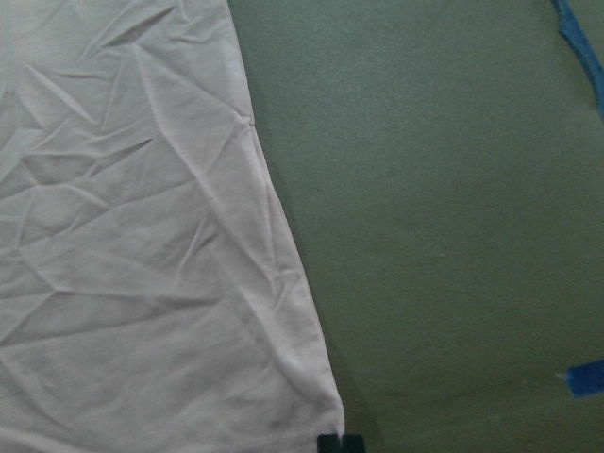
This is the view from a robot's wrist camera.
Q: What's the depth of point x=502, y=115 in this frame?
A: The camera is 18.9 centimetres from point x=502, y=115.
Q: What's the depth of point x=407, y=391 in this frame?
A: The camera is 16.0 centimetres from point x=407, y=391.
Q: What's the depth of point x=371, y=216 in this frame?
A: The camera is 18.1 centimetres from point x=371, y=216.
